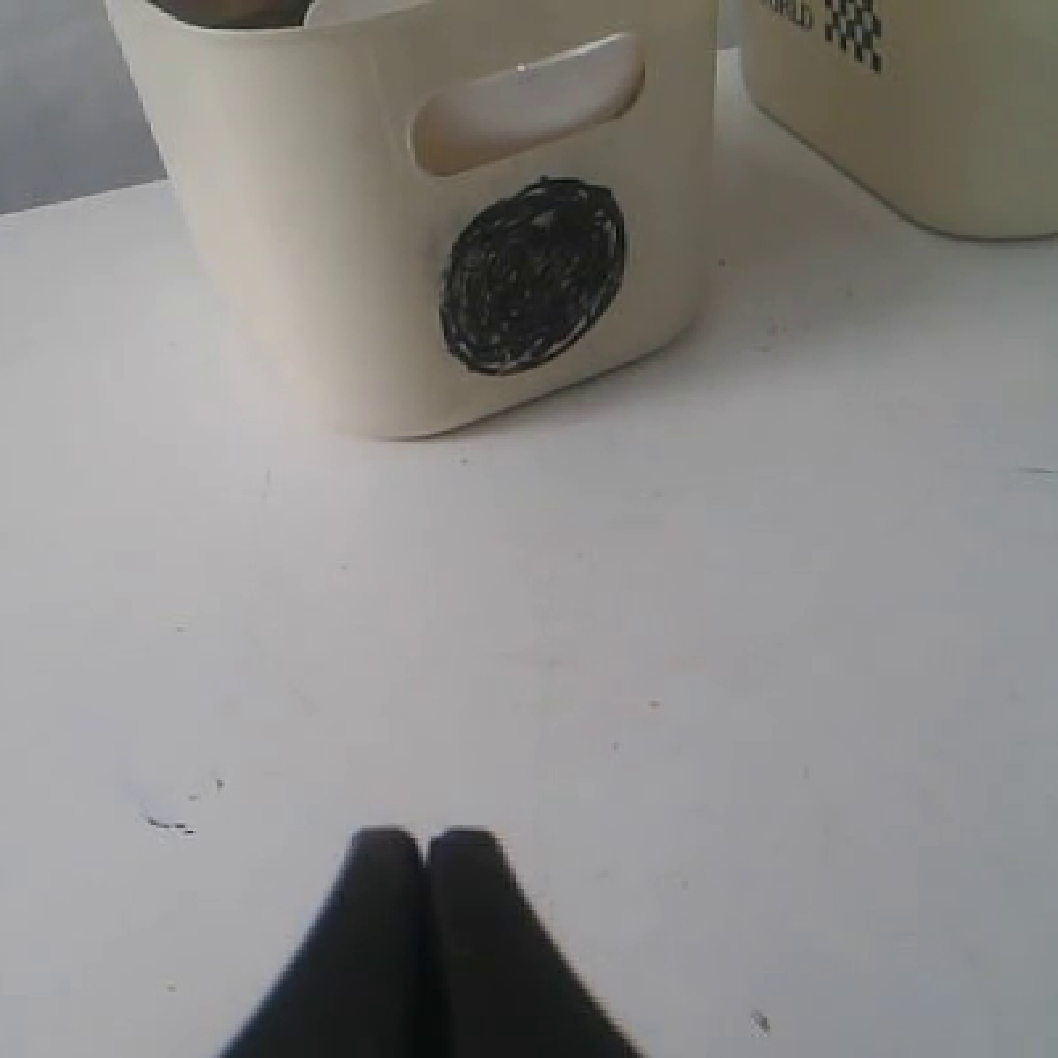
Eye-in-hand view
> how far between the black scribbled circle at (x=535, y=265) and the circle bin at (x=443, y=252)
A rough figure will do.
approximately 4 centimetres
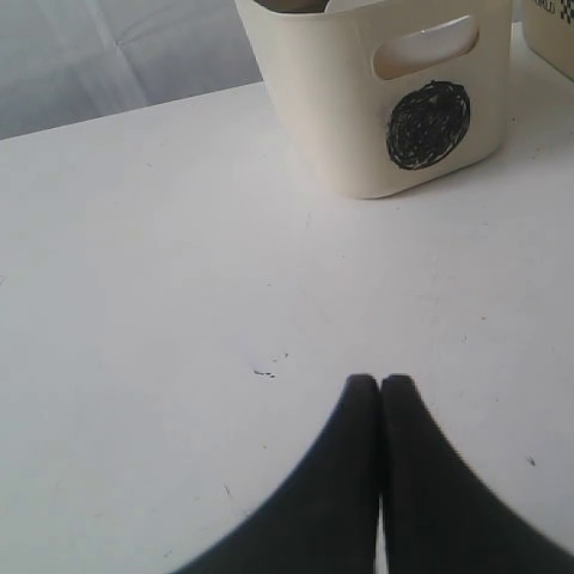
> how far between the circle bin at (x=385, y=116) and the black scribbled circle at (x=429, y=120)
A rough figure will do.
approximately 4 centimetres
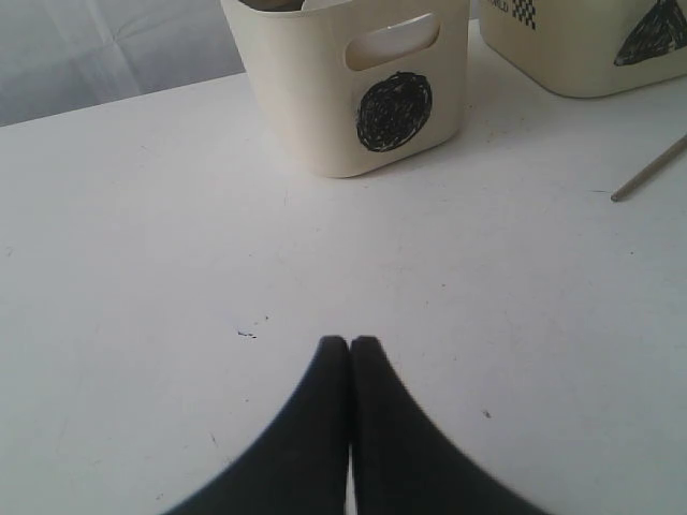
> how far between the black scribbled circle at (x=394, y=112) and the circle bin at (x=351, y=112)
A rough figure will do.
approximately 4 centimetres
